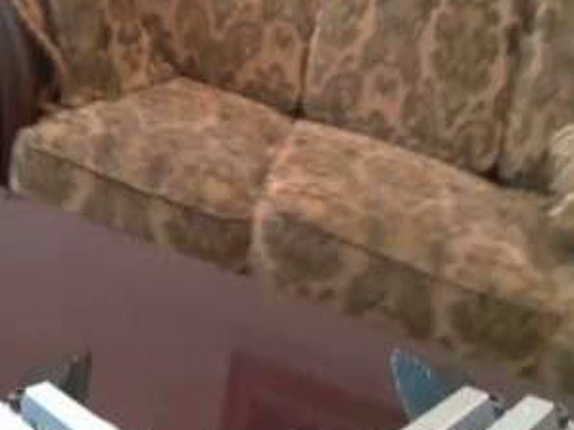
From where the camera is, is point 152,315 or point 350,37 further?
point 350,37

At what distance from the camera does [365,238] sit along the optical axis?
4.046ft

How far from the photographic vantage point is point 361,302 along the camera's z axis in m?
1.239

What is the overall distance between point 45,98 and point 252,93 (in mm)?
622

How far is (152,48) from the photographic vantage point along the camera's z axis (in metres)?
1.685

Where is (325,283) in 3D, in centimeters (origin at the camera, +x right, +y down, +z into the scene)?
(7.3, 9.6, 124.1)

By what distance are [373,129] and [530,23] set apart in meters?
0.462

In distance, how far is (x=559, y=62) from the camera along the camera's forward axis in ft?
5.642

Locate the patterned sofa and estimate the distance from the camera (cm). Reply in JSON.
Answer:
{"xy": [411, 58], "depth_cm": 174.5}

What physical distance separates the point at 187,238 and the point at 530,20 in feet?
3.507

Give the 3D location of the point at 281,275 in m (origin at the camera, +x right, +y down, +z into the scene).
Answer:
(-0.012, 0.087, 1.256)

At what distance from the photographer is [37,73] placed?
4.402 feet

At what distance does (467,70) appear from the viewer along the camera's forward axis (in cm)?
174.3

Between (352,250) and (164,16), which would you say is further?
(164,16)

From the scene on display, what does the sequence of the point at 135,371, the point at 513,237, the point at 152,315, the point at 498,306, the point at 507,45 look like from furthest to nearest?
1. the point at 507,45
2. the point at 513,237
3. the point at 498,306
4. the point at 152,315
5. the point at 135,371

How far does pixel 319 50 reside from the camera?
1.773 meters

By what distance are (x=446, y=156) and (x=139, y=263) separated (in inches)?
44.70

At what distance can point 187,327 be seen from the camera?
0.753m
